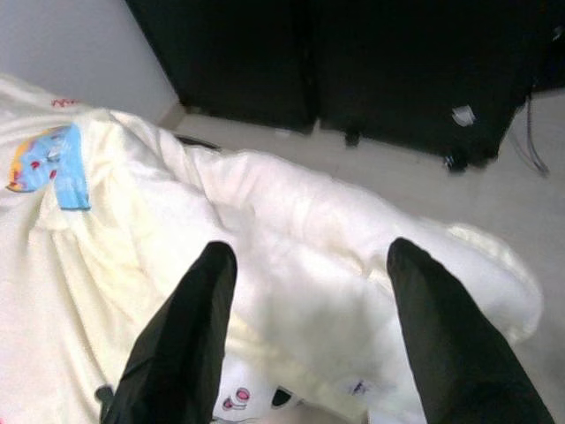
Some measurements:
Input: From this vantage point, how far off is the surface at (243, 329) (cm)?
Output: 24.8cm
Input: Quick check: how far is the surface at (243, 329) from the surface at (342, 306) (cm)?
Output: 7.1cm
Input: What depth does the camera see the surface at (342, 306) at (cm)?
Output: 25.4cm
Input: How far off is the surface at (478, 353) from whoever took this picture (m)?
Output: 0.065m
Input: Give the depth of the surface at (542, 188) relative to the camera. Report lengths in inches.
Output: 33.3in
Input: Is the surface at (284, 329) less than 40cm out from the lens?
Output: Yes
